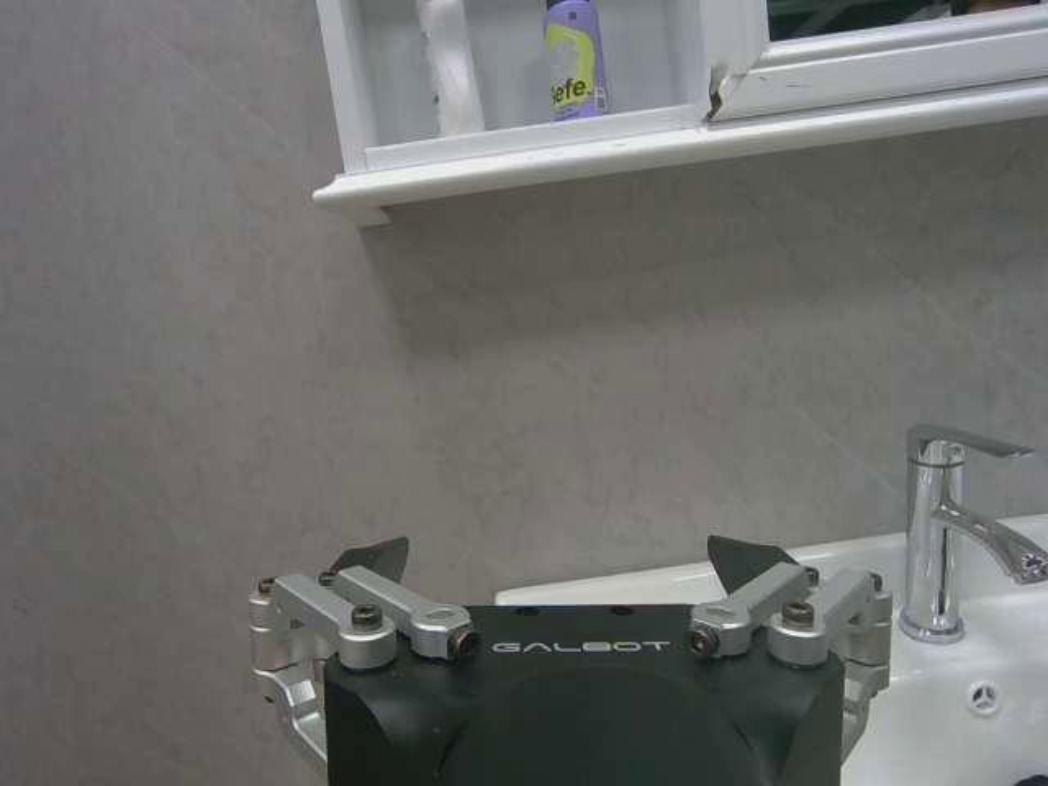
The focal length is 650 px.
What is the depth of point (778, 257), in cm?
59.9
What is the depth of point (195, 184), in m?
0.580
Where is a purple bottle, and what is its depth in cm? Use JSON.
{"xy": [573, 64], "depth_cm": 50.2}
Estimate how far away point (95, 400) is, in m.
0.610
